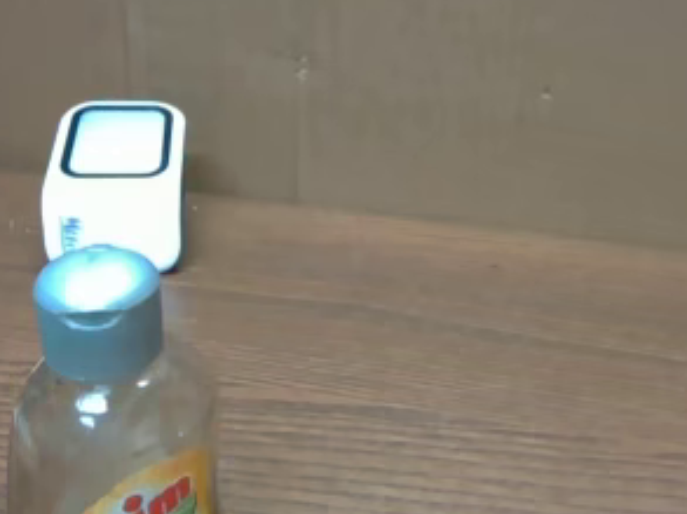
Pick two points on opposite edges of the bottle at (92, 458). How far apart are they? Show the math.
True size ≈ 5.5 cm
Edge pixels: (10, 461), (214, 454)
Apparent size = sqrt((214 - 10)^2 + (461 - 454)^2) = 204 px
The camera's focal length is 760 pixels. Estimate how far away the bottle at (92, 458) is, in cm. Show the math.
Distance from the camera = focal length * true size / apparent size = 760 * 5.5 / 204 = 20.5 cm
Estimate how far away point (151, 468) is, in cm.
20.5
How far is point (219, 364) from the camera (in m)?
0.436
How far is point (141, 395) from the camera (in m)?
0.202
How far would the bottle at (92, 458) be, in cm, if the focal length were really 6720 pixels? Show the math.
Distance from the camera = focal length * true size / apparent size = 6720 * 5.5 / 204 = 181.2 cm
